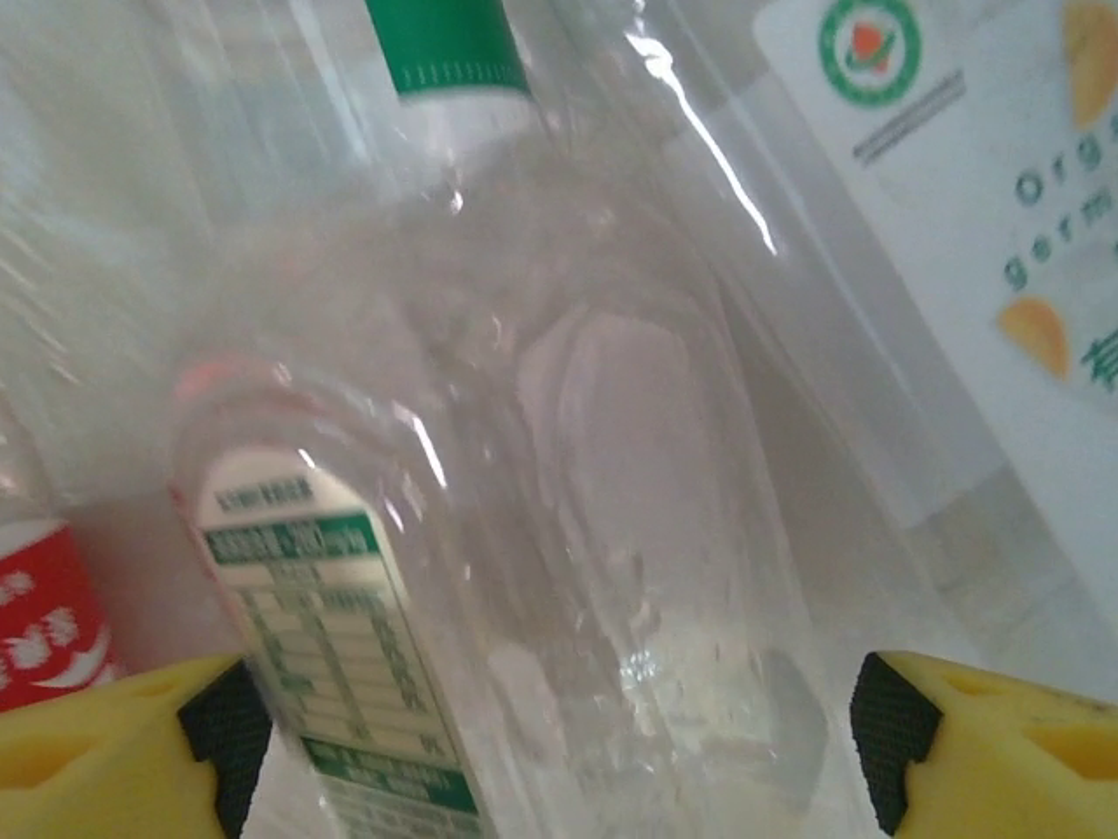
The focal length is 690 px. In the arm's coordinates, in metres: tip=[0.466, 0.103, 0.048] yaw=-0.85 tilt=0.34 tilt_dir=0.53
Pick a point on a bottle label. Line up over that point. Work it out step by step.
Bottle label: pixel (441, 44)
Where the gripper would land: (550, 600)
Gap right in the picture: about -0.017 m
Gap up in the picture: about 0.095 m
Picture right, in the arm's axes = (cos(yaw), sin(yaw)) = (cos(-0.85), sin(-0.85)) = (0.660, -0.751)
Picture up, in the arm's axes = (-sin(yaw), cos(yaw)) = (0.751, 0.660)
Move = gap right * picture right + gap up * picture up = -0.017 * (0.660, -0.751) + 0.095 * (0.751, 0.660) = (0.060, 0.075) m
New position = tip + move = (0.466, 0.103) + (0.060, 0.075) = (0.526, 0.178) m
Distance to move = sqrt(0.060^2 + 0.075^2) = 0.096 m
Already lined up (within 0.02 m)? 0.096 >= 0.02, so no
